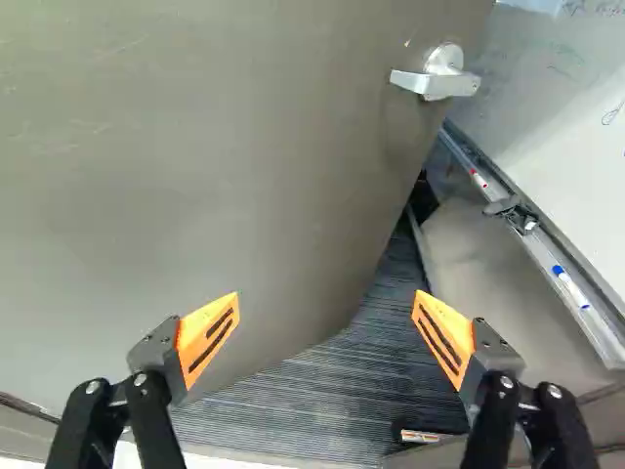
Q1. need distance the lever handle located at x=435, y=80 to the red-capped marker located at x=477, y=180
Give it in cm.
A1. 72.1 centimeters or so.

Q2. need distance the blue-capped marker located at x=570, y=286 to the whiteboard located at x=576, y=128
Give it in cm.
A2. 42.8 centimeters or so.

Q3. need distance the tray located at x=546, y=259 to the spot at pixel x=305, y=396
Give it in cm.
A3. 90.9 centimeters or so.

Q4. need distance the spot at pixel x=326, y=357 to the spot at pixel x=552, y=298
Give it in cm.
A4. 83.4 centimeters or so.

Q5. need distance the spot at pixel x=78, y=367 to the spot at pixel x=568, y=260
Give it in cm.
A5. 115.6 centimeters or so.

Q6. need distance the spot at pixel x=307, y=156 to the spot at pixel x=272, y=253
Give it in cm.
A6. 22.0 centimeters or so.

